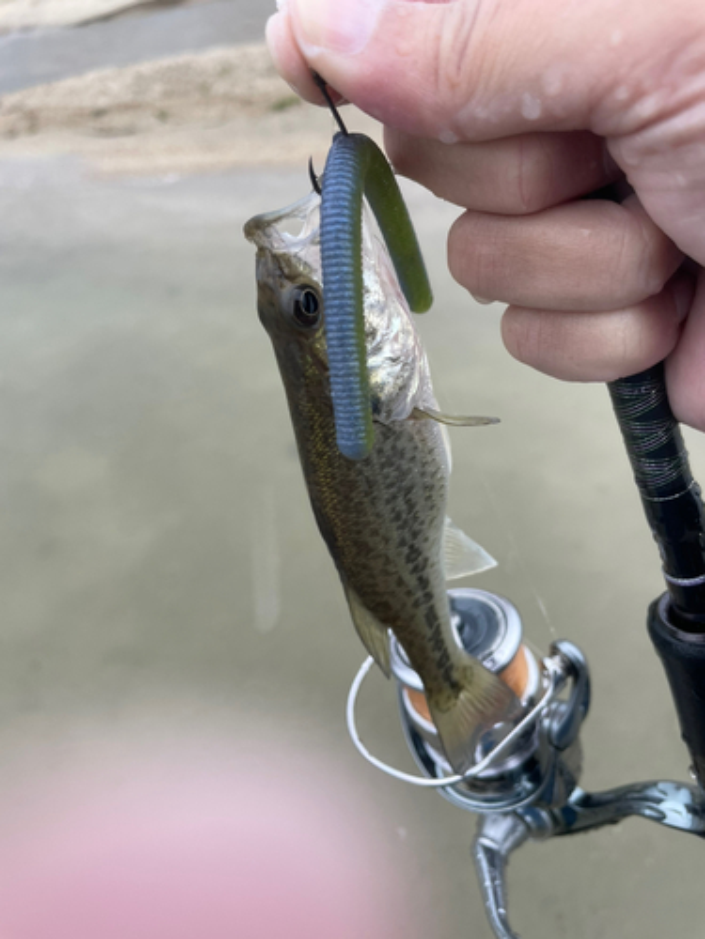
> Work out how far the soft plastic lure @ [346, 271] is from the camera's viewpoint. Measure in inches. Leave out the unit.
6.4
